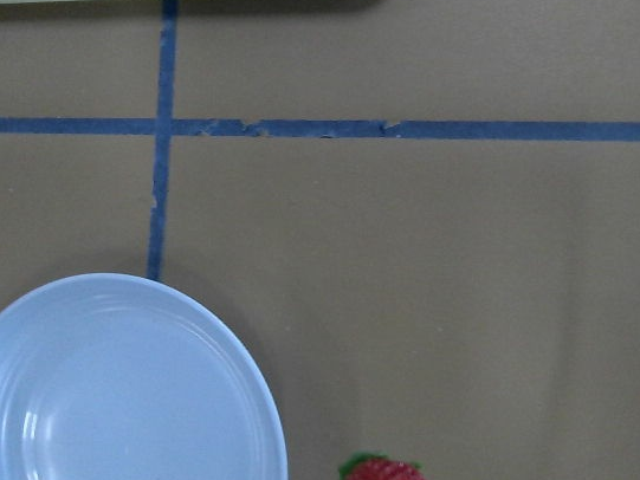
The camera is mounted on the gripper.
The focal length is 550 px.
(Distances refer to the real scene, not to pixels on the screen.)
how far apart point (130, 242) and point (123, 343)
Just about 5.8 centimetres.

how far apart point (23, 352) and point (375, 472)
Just about 25.5 centimetres.

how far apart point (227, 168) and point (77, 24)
Just about 13.4 centimetres.

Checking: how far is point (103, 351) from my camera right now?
32.3 centimetres from the camera.

